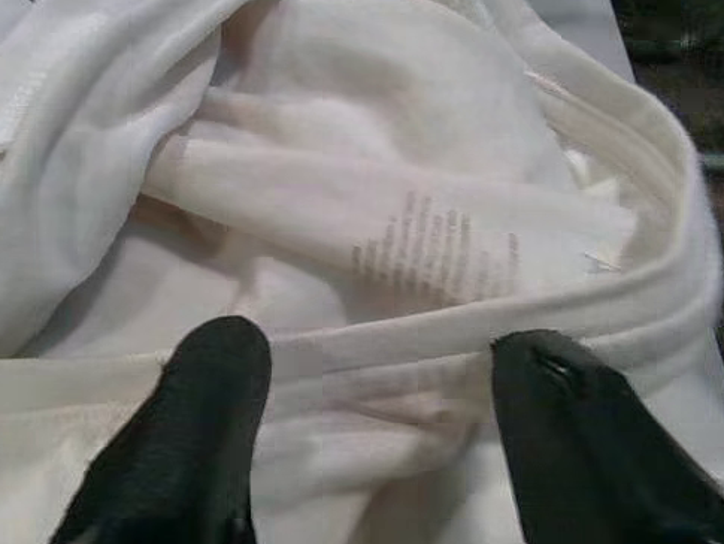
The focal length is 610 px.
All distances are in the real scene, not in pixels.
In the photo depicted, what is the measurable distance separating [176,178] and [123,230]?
2.8 centimetres

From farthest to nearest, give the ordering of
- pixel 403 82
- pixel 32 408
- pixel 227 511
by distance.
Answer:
pixel 403 82 > pixel 32 408 > pixel 227 511

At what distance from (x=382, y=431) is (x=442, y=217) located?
0.138ft

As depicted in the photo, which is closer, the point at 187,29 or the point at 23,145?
the point at 23,145

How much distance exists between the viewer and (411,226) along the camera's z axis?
0.12 m

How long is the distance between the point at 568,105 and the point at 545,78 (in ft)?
0.03

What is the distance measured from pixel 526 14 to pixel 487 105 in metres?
0.05

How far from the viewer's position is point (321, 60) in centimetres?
14.8

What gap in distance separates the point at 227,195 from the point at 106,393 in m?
0.05

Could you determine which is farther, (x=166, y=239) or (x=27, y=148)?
(x=166, y=239)

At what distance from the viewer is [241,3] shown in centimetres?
15.0

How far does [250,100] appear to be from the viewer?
0.488 ft

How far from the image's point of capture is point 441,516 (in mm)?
117

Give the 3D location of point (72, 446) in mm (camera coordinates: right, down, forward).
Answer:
(-53, 32, 107)

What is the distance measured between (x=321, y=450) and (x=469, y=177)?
6.2cm

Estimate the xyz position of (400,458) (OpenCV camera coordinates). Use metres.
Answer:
(0.007, 0.035, 0.112)

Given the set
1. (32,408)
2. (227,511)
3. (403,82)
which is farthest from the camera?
(403,82)

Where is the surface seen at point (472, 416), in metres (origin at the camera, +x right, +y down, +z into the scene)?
(0.020, 0.027, 0.112)

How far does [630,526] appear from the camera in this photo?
0.06m

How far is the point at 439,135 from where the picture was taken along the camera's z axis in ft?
0.44

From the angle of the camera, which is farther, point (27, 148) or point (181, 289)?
point (181, 289)

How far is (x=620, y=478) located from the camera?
6.5cm

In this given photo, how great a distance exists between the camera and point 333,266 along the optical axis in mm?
123
